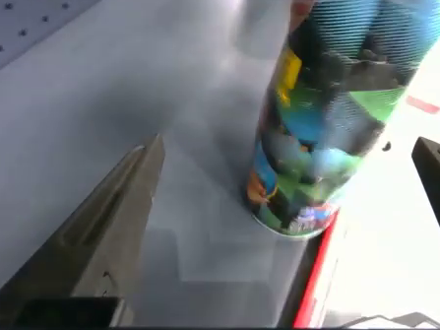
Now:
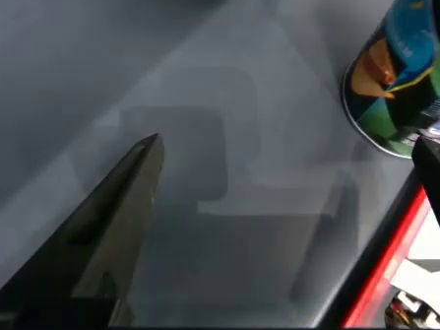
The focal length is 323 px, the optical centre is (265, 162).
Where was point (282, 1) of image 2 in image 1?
[196, 135]
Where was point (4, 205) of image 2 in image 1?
out of view
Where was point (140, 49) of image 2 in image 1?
[89, 192]
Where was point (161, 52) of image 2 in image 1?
hidden
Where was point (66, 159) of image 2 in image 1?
hidden
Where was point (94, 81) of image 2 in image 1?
[54, 224]
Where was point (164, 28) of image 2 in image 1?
[108, 171]
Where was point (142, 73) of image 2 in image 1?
hidden
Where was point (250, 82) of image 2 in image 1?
[178, 200]
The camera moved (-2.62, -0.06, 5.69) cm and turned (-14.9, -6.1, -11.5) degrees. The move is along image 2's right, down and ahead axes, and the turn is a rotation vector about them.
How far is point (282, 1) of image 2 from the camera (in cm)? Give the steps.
In image 1: (196, 135)
Lens distortion: small
Without the rotation = (196, 135) rotated by (14.9, 6.1, 11.5) degrees = (244, 37)
Parallax in x = 244 - 282 = -38 px
Pixels from centre = 244 - 265 = -21 px
Depth = (focal length * move right - pixels from centre * move ahead) / parallax = (323 * (-2.62) - (-21) * 5.69) / (-38) = (-846.26 - (-119.49)) / (-38) = -726.77 / (-38) = 19.1 cm
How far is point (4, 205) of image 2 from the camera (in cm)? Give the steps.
In image 1: out of view, so can't triangulate
Estimated depth: about 13.8 cm
